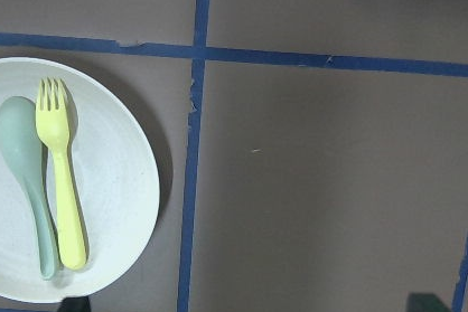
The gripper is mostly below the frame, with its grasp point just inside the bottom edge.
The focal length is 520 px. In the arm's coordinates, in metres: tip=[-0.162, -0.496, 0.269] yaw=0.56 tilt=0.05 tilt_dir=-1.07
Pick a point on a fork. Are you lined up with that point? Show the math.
Fork: at (52, 119)
Spot straight below the gripper: (232, 145)
Error right in the image ≈ -0.137 m
Error up in the image ≈ 0.027 m
Image right, in the arm's axes = (cos(yaw), sin(yaw)) = (cos(0.56), sin(0.56)) = (0.847, 0.531)
Image up, in the arm's axes = (-sin(yaw), cos(yaw)) = (-0.531, 0.847)
Move = error right × image right + error up × image up = -0.137 × (0.847, 0.531) + 0.027 × (-0.531, 0.847) = (-0.130, -0.050) m
Target = tip + move = (-0.162, -0.496) + (-0.130, -0.050) = (-0.292, -0.546) m
Distance to move = √((-0.130)² + (-0.050)²) = 0.139 m
Lined up (within 0.02 m)? 0.139 ≥ 0.02, so no
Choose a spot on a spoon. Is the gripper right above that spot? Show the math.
Spoon: at (17, 138)
Spot straight below the gripper: (232, 145)
Error right in the image ≈ -0.165 m
Error up in the image ≈ 0.013 m
Image right, in the arm's axes = (cos(yaw), sin(yaw)) = (cos(0.56), sin(0.56)) = (0.847, 0.531)
Image up, in the arm's axes = (-sin(yaw), cos(yaw)) = (-0.531, 0.847)
Move = error right × image right + error up × image up = -0.165 × (0.847, 0.531) + 0.013 × (-0.531, 0.847) = (-0.147, -0.077) m
Target = tip + move = (-0.162, -0.496) + (-0.147, -0.077) = (-0.309, -0.573) m
Distance to move = √((-0.147)² + (-0.077)²) = 0.166 m
Lined up (within 0.02 m)? 0.166 ≥ 0.02, so no
